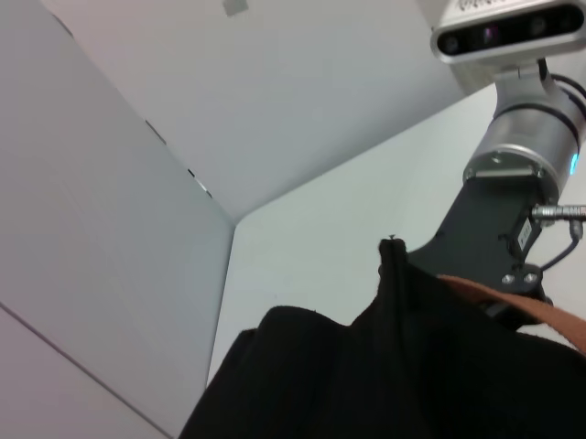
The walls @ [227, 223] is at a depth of 91 cm.
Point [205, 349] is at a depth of 68 cm.
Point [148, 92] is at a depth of 79 cm.
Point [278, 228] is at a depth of 82 cm.
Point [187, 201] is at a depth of 82 cm.
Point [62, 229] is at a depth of 55 cm.
